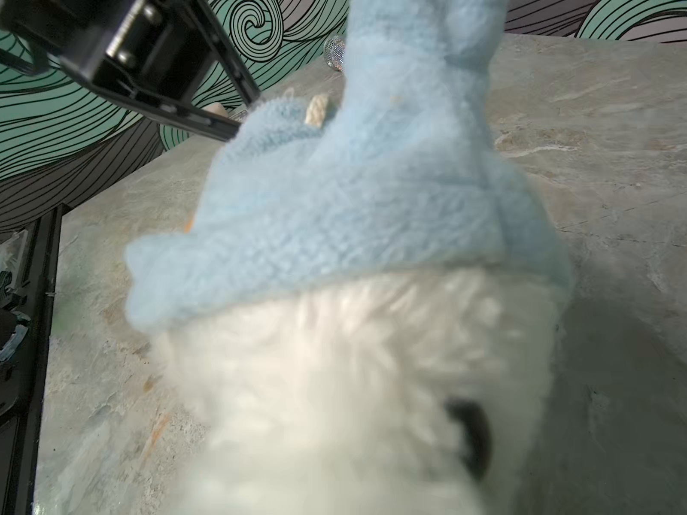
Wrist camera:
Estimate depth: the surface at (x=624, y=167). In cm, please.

Estimated at 23.6 cm.

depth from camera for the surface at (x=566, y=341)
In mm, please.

About 176 mm from the camera.

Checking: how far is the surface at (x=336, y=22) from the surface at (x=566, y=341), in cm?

Just about 74.2 cm.

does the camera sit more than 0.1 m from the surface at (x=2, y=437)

Yes.

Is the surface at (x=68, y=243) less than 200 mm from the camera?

No.

